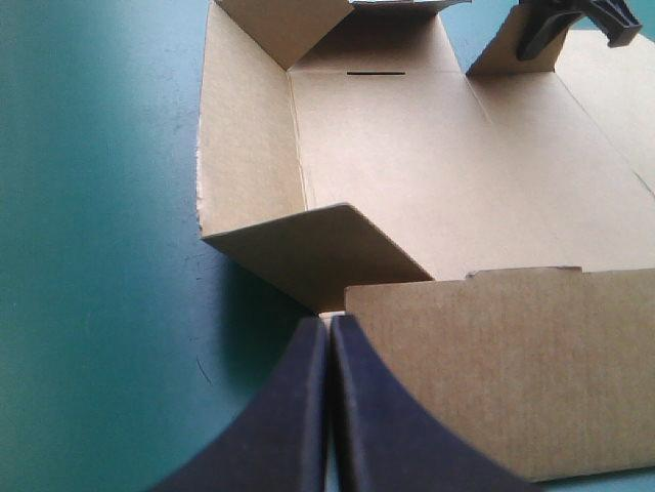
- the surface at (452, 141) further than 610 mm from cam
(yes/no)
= no
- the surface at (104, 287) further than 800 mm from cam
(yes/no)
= no
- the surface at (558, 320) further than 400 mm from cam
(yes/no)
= no
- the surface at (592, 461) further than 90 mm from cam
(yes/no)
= yes
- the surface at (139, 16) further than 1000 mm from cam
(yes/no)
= no
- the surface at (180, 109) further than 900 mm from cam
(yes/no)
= no
